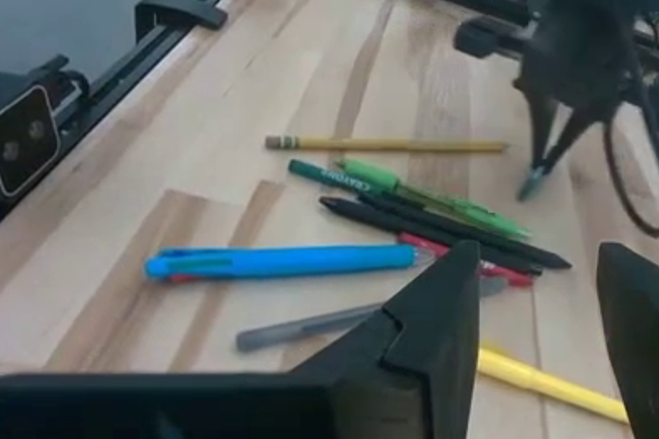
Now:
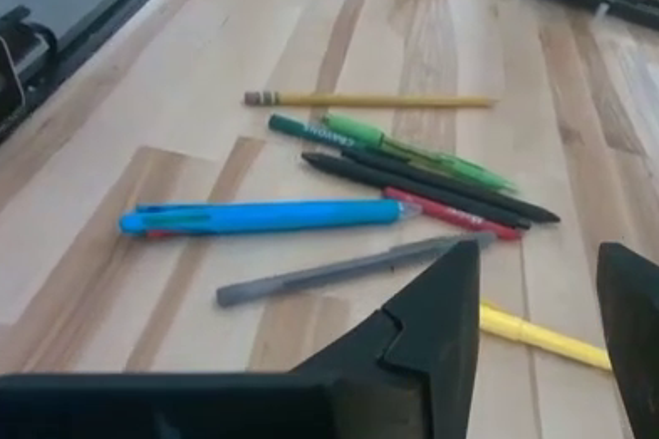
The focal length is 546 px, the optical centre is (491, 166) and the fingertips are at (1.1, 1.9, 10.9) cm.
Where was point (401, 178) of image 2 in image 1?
[416, 223]
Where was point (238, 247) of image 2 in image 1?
[259, 291]
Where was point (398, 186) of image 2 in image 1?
[412, 232]
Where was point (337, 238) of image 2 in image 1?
[354, 284]
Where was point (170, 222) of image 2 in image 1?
[193, 266]
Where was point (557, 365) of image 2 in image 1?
[568, 415]
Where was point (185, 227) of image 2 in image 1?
[207, 271]
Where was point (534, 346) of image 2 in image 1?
[545, 394]
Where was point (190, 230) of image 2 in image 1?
[212, 274]
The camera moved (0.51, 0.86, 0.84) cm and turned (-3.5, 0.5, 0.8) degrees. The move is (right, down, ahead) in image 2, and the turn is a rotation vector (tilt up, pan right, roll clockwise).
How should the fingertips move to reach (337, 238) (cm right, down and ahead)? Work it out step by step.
In image 1: (354, 284)
Lens distortion: small, but the shift is too small to rely on once the turn is undone
Depth by eye ≈ 29.1 cm
Right of the camera = (x - centre x) · depth / focal length = (337 - 491) · 29.1 / 546 = -8.2 cm
Down from the camera = (y - centre y) · depth / focal length = (238 - 166) · 29.1 / 546 = 3.8 cm
Offset = (right, down, depth) - fingertips = (-8.2, 3.8, 29.1) - (1.1, 1.9, 10.9) = (-9.3, 1.9, 18.2) cm
Between the fingers? no
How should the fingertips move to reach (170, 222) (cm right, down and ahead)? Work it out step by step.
In image 1: (193, 266)
Lens distortion: small
With the camera's turn undone = (193, 266) rotated by (3.5, -0.5, -0.8) degrees = (191, 236)
Parallax in x = 191 - 170 = 21 px
Pixels from centre = 191 - 491 = -300 px
Depth = (focal length · move right - pixels from centre · move ahead) / parallax = (546 · 0.51 - (-300) · 0.84) / 21 = (278.46 - (-252)) / 21 = 530.46 / 21 = 25.3 cm
Right of the camera ≈ -15.1 cm
Down from the camera ≈ 2.6 cm
Offset = (right, down, depth) - fingertips = (-15.1, 2.6, 25.3) - (1.1, 1.9, 10.9) = (-16.2, 0.7, 14.4) cm
Between the fingers? no
